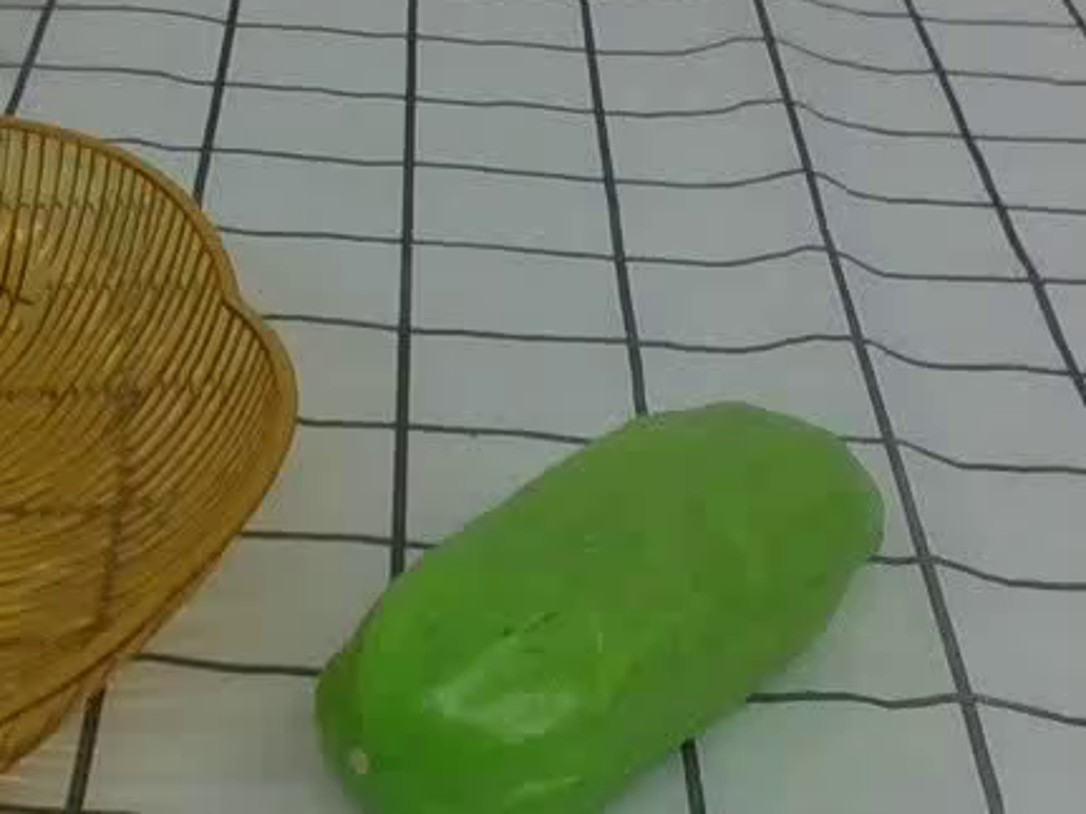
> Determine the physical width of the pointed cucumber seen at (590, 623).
~44 millimeters
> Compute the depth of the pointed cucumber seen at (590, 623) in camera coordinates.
~322 millimeters
